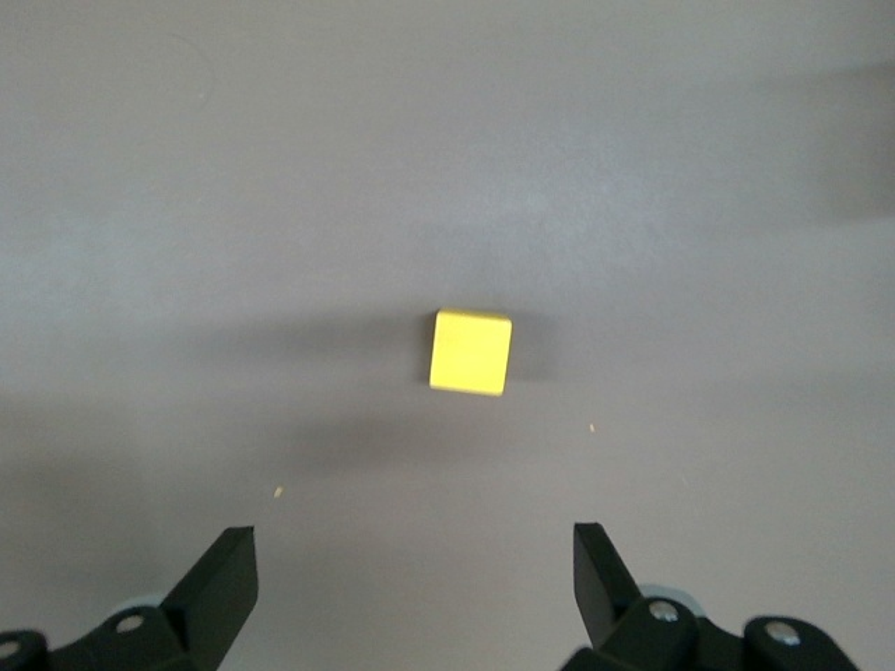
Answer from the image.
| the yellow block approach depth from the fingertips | 20.0 centimetres |
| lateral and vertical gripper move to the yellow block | right: 2.6 centimetres and up: 2.9 centimetres |
